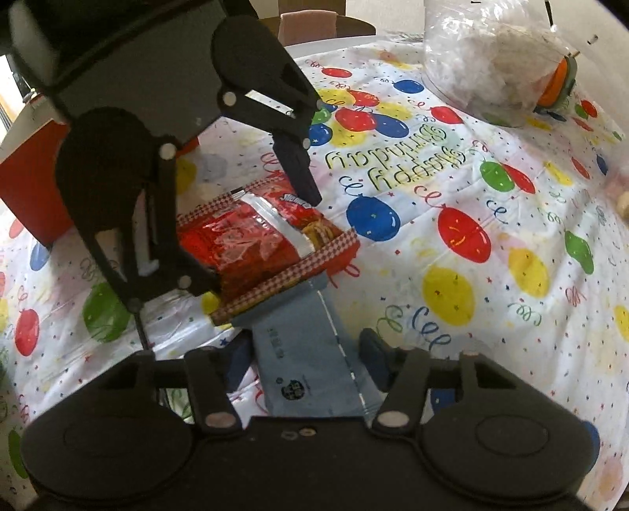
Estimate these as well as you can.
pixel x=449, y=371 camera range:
78 mm
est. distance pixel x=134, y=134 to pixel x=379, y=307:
148 mm
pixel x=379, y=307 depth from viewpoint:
163 mm
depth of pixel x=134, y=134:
86 mm
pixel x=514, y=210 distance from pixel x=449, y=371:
196 mm
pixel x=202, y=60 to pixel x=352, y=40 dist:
543 mm
